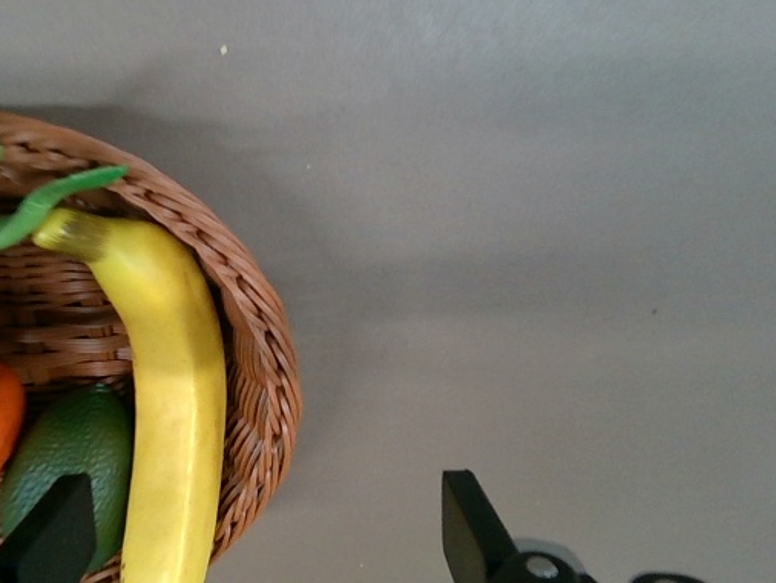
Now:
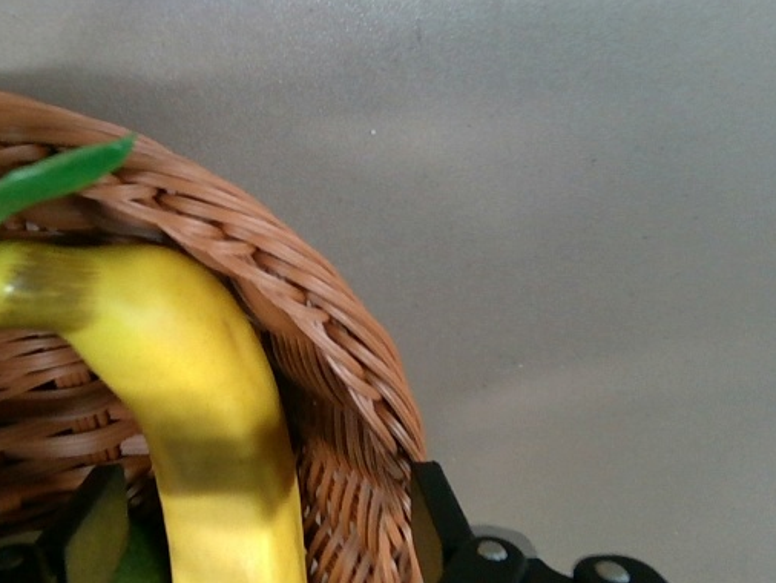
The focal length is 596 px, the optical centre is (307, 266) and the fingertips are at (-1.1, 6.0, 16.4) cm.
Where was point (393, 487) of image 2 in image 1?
[275, 390]
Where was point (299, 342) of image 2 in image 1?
[226, 292]
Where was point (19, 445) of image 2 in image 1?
[53, 341]
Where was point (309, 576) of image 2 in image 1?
[225, 454]
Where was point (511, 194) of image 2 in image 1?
[406, 219]
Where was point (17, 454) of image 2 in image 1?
[52, 347]
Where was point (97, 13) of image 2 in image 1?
[136, 76]
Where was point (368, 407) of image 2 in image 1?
[261, 335]
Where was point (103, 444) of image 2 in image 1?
[106, 348]
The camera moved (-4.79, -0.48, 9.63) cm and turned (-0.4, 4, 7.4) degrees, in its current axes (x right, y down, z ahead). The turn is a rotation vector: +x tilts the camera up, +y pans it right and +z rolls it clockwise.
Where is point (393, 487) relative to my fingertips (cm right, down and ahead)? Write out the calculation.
Match in image 1: (275, 390)
Lens distortion: small
Without the rotation = (275, 390) rotated by (0.4, -4, -7.4) degrees = (249, 392)
Shift in x = 249 - 393 = -144 px
Pixels from centre = 249 - 307 = -58 px
Depth = (focal length * move right - pixels from centre * move ahead) / shift = (596 * (-4.79) - (-58) * 9.63) / (-144) = (-2854.84 - (-558.54)) / (-144) = -2296.3 / (-144) = 15.9 cm
Right of the camera = (x - centre x) * depth / focal length = (393 - 307) * 15.9 / 596 = 2.3 cm
Down from the camera = (y - centre y) * depth / focal length = (487 - 266) * 15.9 / 596 = 5.9 cm
Offset = (right, down, depth) - fingertips = (2.3, 5.9, 15.9) - (-1.1, 6.0, 16.4) = (3.4, -0.1, -0.5) cm
Between the fingers? maybe
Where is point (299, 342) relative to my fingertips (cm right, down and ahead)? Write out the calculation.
Match in image 1: (226, 292)
Lens distortion: small
Without the rotation = (226, 292) rotated by (0.4, -4, -7.4) degrees = (187, 301)
Shift in x = 187 - 299 = -112 px
Pixels from centre = 187 - 307 = -120 px
Depth = (focal length * move right - pixels from centre * move ahead) / shift = (596 * (-4.79) - (-120) * 9.63) / (-112) = (-2854.84 - (-1155.6)) / (-112) = -1699.24 / (-112) = 15.2 cm
Right of the camera = (x - centre x) * depth / focal length = (299 - 307) * 15.2 / 596 = -0.2 cm
Down from the camera = (y - centre y) * depth / focal length = (342 - 266) * 15.2 / 596 = 1.9 cm
Offset = (right, down, depth) - fingertips = (-0.2, 1.9, 15.2) - (-1.1, 6.0, 16.4) = (0.9, -4.1, -1.2) cm
Between the fingers? no
